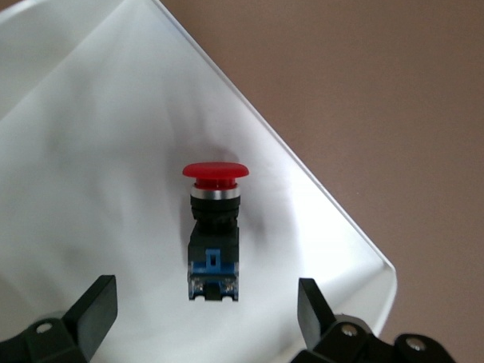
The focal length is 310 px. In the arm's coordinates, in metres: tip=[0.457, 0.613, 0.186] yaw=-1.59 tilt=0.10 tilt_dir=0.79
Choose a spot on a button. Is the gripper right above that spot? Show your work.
Button: at (212, 227)
Spot straight below the gripper: (212, 275)
Error right in the image ~ 0.000 m
Error up in the image ~ 0.027 m
Image right, in the arm's axes = (cos(yaw), sin(yaw)) = (cos(-1.59), sin(-1.59)) = (-0.019, -1.000)
Image up, in the arm's axes = (-sin(yaw), cos(yaw)) = (1.000, -0.019)
Move = error right * image right + error up * image up = 0.000 * (-0.019, -1.000) + 0.027 * (1.000, -0.019) = (0.027, -0.001) m
Target = tip + move = (0.457, 0.613) + (0.027, -0.001) = (0.484, 0.612) m
Distance to move = sqrt(0.027**2 + (-0.001)**2) = 0.027 m
Lined up (within 0.02 m)? 0.027 >= 0.02, so no
